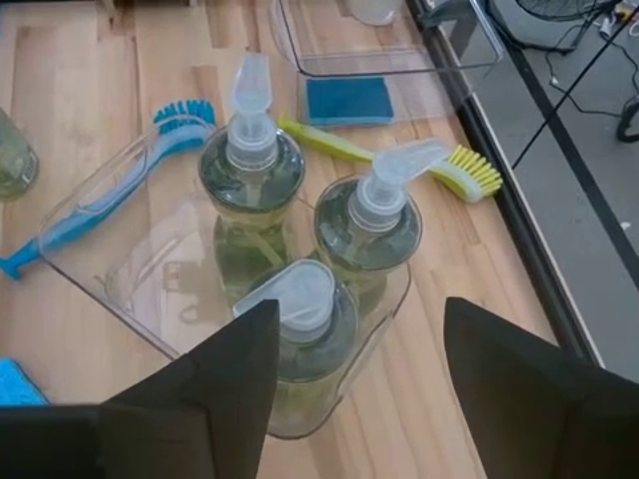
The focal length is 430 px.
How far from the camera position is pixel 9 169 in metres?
0.410

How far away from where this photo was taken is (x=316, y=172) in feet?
1.622

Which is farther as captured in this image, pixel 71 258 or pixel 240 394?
pixel 71 258

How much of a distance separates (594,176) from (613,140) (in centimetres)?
23.8

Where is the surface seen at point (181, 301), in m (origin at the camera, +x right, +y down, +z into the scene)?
(-0.131, 0.059, 0.412)

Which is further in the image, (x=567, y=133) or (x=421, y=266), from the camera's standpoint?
(x=567, y=133)

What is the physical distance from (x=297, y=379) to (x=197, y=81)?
1.447 feet

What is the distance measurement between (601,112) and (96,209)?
2.057 m

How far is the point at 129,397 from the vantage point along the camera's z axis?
6.0cm

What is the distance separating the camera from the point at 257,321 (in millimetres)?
89

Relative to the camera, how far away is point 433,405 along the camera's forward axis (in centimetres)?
39.7

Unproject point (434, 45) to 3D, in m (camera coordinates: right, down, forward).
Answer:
(0.159, -0.267, 0.591)

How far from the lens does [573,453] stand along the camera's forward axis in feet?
0.195

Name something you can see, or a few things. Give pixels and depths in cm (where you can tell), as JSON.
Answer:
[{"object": "bottles", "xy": [301, 326], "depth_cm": 18.3}, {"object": "clear bin", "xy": [349, 60]}]

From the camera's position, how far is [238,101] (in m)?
0.209

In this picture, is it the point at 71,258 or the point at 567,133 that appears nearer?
the point at 71,258

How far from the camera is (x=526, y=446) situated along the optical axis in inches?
2.78

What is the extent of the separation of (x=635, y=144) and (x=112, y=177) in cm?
203.0
